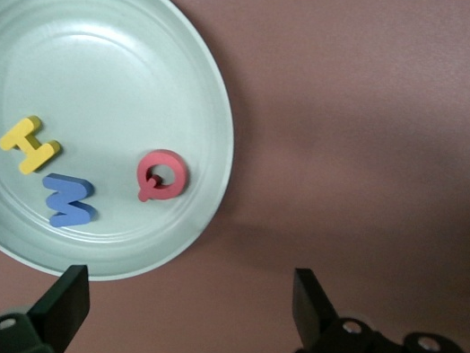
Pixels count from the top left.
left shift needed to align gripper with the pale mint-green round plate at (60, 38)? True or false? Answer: True
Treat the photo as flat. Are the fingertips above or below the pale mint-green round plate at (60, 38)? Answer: The fingertips appear below the pale mint-green round plate at (60, 38) in the photo.
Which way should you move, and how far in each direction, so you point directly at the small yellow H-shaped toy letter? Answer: 11.7cm to the left and 6.7cm up, then it's aligned.
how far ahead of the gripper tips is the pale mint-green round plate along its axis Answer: 6.2cm along the approach axis.
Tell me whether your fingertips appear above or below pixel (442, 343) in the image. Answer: In the image, the fingertips are above pixel (442, 343).
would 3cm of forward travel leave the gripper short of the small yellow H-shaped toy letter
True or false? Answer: True
